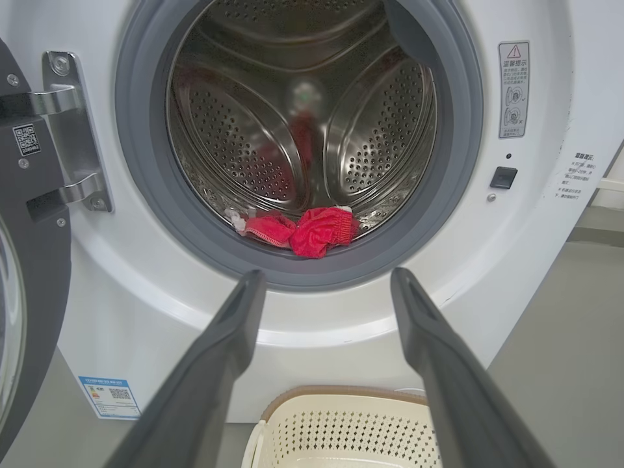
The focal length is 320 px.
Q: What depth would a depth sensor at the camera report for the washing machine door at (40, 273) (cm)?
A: 26.5 centimeters
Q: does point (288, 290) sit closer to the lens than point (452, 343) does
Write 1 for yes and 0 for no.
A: 0
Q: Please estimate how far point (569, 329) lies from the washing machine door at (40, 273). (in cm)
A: 111.9 centimeters
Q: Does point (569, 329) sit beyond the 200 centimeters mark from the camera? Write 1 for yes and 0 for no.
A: 0
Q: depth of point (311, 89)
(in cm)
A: 60.6 centimeters
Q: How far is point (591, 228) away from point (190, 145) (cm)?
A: 157.5 centimeters
